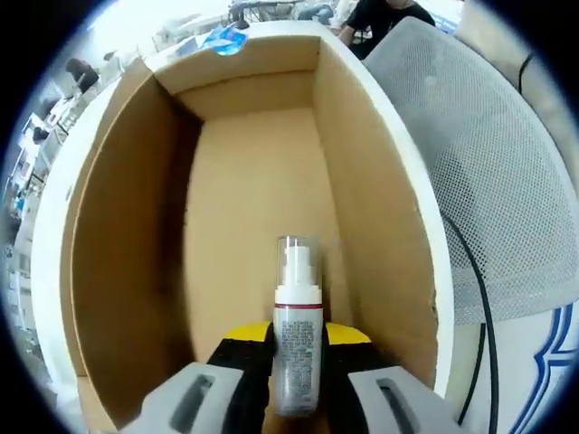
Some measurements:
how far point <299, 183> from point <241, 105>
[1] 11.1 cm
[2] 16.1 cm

1

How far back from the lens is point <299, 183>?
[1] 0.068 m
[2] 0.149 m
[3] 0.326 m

2

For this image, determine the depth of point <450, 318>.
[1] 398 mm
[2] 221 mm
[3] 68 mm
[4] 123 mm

4

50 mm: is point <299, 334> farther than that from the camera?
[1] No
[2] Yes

2

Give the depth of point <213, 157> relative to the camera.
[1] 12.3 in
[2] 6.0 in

2

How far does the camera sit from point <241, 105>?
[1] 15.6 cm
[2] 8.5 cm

1

